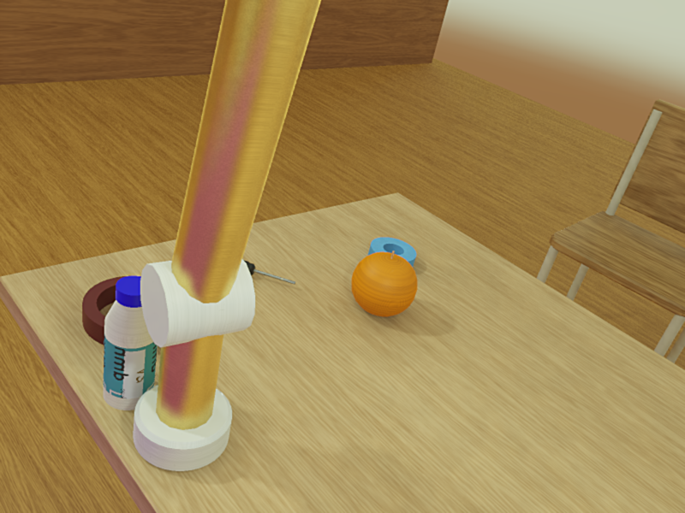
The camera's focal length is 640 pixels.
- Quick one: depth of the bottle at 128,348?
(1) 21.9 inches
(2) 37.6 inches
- (1)
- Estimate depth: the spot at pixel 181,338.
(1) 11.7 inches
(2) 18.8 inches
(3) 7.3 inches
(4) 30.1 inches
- (2)
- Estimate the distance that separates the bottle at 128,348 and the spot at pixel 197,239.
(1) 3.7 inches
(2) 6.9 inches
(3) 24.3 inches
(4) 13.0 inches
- (2)
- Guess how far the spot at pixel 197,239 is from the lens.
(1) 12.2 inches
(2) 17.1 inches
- (2)
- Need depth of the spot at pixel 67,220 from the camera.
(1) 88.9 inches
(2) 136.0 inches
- (1)
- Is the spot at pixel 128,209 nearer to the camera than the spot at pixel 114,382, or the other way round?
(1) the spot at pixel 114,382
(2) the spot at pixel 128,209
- (1)
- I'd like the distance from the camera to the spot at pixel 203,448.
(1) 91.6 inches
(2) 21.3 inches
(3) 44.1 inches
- (2)
